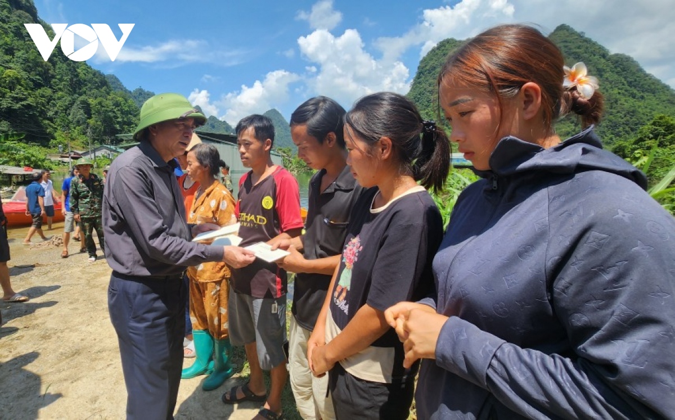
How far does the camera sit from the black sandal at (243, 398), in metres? It's 2.13 m away.
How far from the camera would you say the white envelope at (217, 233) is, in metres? Somewhere near 1.87 m.
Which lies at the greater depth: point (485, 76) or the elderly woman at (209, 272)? My answer is the elderly woman at (209, 272).
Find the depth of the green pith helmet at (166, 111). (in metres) Looks like 1.62 m.
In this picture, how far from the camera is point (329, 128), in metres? 1.71 m or so.
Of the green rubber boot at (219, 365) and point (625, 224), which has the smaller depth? Point (625, 224) is closer.
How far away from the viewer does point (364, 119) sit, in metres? Depth: 1.25 m.
